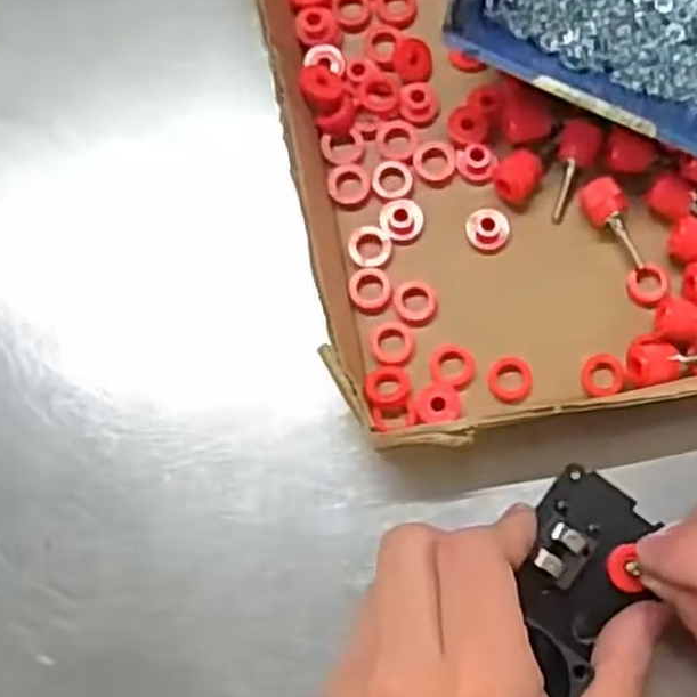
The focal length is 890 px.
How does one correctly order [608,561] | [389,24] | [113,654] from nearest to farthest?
[608,561] < [113,654] < [389,24]

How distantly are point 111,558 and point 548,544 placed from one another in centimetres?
15.0

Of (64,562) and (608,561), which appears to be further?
(64,562)

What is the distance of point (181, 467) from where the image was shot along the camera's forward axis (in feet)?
1.066

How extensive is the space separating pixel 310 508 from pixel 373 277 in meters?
0.085

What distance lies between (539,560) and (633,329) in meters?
0.096

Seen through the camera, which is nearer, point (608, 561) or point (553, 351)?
point (608, 561)

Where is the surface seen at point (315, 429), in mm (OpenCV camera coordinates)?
(-11, 30, 326)

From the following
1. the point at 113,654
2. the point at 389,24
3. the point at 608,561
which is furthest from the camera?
the point at 389,24

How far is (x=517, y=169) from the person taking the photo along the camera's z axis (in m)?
0.323

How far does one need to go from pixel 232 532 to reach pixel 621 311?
0.160 metres

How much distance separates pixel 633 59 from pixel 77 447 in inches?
9.45

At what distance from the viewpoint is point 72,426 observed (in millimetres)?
330

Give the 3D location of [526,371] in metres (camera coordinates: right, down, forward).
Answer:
(0.064, 0.008, 0.313)

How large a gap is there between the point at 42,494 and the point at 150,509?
36mm

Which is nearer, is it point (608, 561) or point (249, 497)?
point (608, 561)

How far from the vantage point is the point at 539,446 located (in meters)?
0.330

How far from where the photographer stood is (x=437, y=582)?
244mm

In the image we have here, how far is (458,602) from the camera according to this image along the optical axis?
23.6 cm

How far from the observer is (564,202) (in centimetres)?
32.8

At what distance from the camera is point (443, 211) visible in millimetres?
333

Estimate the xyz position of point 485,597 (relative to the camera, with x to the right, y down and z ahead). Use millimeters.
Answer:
(37, 68, 235)

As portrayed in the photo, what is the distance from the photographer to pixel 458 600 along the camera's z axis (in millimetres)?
237
